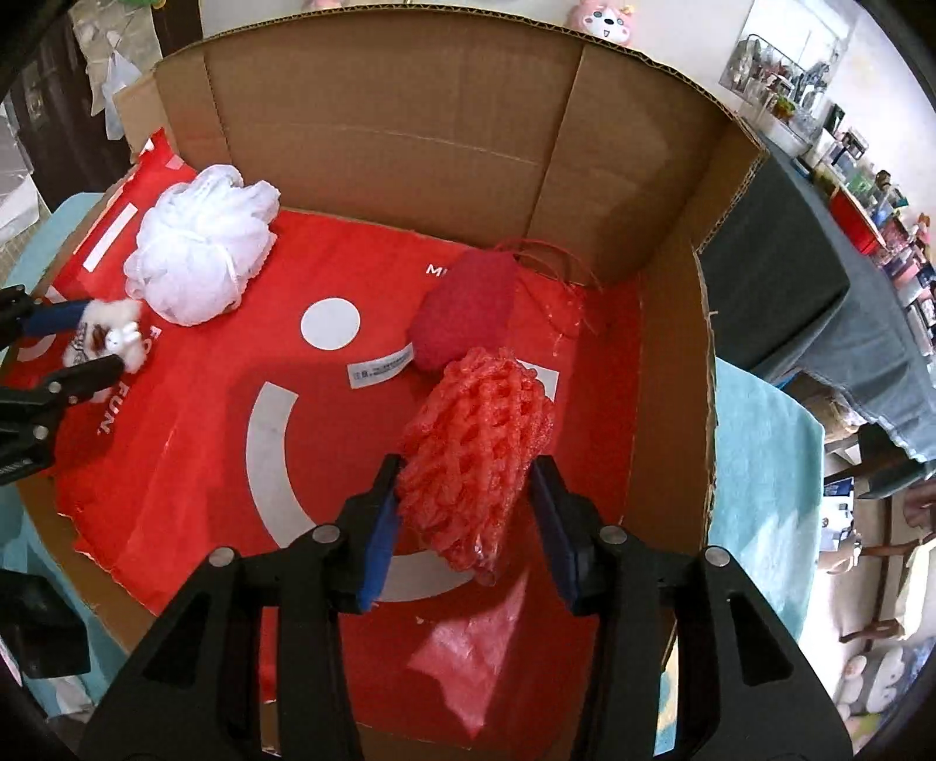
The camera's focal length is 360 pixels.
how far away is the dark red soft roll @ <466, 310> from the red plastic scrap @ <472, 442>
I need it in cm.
roughly 7.6 cm
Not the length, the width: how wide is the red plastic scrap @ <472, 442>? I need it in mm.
Maybe 38 mm.
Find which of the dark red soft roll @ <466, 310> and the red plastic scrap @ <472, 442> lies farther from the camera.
The dark red soft roll, by depth.
